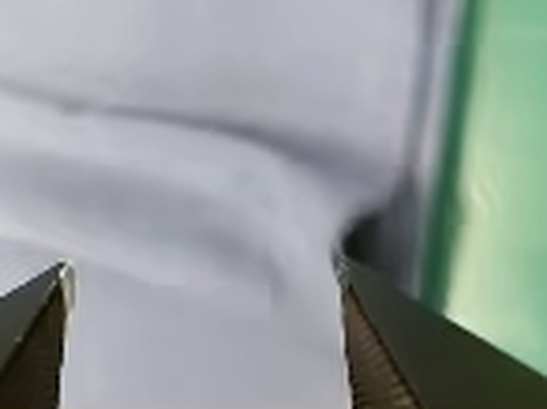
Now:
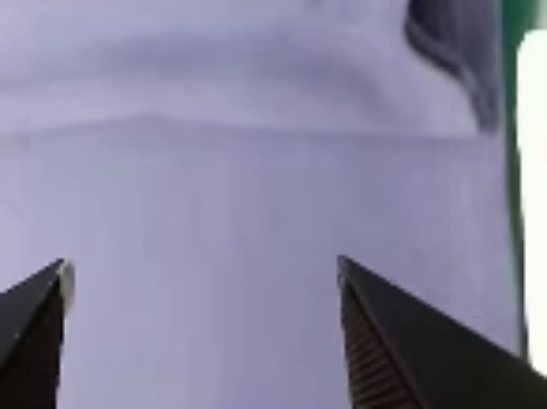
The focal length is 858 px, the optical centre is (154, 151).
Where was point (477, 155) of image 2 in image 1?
hidden
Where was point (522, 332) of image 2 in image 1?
out of view
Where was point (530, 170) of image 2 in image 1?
hidden
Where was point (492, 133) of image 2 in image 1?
hidden
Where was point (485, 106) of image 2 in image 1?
hidden
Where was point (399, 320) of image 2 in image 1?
on the gripper
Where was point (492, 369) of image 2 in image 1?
on the gripper
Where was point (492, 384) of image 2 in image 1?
on the gripper
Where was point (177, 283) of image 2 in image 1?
hidden
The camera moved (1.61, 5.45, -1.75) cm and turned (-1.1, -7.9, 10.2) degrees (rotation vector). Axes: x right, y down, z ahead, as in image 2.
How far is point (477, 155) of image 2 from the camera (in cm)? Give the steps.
Match in image 1: hidden, so can't triangulate
Depth ≈ 29.4 cm
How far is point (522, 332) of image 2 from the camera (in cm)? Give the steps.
Match in image 1: out of view, so can't triangulate
Depth ≈ 28.8 cm
